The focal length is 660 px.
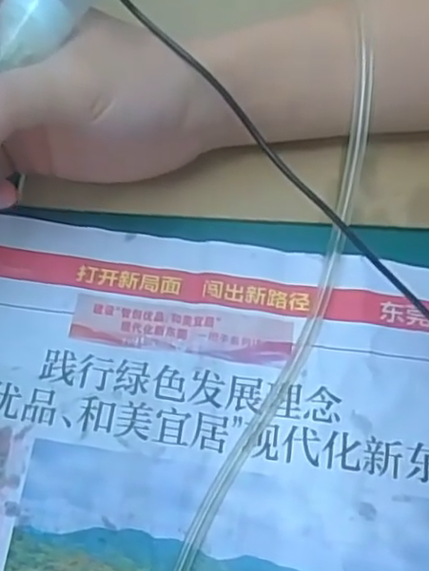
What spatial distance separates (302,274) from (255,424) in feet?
0.251

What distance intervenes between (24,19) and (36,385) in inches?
5.66

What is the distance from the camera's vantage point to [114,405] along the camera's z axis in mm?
278

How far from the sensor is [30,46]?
25.3 cm

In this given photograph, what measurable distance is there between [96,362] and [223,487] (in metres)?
0.078

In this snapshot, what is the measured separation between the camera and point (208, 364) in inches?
11.37

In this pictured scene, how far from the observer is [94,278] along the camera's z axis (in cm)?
30.8

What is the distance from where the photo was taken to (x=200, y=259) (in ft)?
1.036

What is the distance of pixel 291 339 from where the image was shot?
298 mm

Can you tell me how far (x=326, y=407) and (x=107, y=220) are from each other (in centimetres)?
13.7

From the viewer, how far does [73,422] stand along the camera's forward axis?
0.273 m

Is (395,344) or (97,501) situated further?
(395,344)

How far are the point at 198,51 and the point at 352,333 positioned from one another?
139mm

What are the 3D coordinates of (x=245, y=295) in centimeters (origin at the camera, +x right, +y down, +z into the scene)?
(1.4, 0.5, 30.7)

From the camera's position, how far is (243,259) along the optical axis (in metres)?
0.317

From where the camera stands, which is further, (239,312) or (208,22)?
(208,22)

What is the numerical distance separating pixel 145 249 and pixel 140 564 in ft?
0.477

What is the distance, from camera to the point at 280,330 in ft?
0.984

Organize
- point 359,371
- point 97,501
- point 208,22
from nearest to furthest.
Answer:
point 97,501
point 359,371
point 208,22

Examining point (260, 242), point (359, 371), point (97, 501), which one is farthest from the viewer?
point (260, 242)

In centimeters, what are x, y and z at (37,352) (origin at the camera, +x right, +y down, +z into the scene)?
(-7.9, 3.0, 28.8)

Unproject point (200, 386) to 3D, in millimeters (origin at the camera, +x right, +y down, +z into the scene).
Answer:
(-7, 44, 284)
